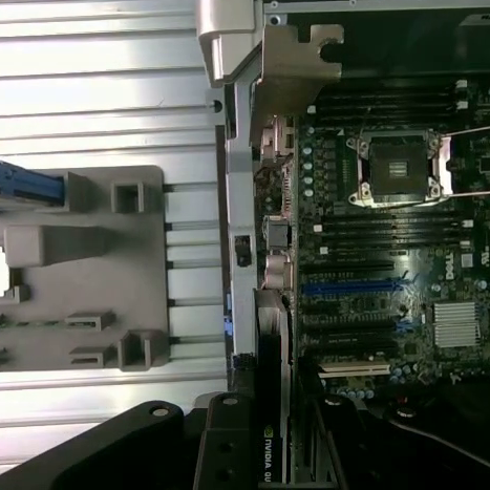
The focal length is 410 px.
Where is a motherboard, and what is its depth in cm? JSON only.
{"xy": [409, 256], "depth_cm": 41.5}
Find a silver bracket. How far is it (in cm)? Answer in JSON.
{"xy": [295, 72], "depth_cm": 11.6}
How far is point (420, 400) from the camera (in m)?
0.391
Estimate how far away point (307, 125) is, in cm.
40.9
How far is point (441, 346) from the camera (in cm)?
41.2
